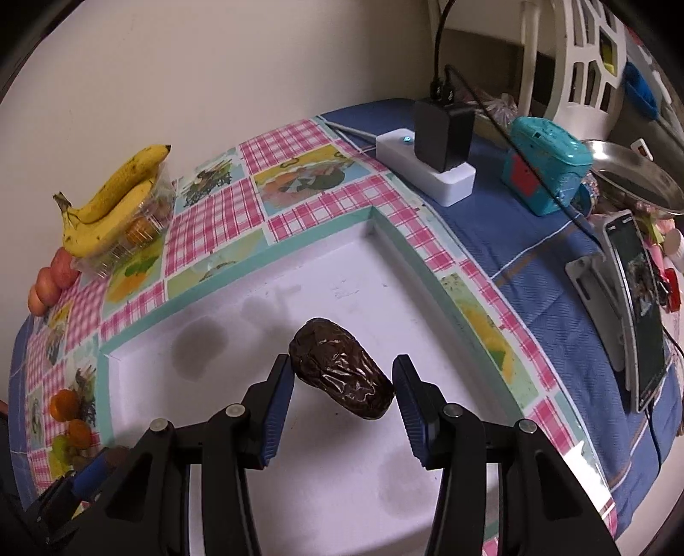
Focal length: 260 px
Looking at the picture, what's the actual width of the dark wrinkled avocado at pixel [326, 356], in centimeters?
Roughly 2.6 cm.
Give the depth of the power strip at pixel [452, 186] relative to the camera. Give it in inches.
Estimated at 8.2 in.
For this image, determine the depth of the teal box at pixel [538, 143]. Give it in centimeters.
Roughly 15.6 cm from the viewpoint.
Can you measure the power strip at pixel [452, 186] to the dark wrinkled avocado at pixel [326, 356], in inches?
7.6 in
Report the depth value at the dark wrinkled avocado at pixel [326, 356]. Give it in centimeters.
10.7 cm or so.
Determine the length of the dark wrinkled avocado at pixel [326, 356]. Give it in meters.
0.052 m.
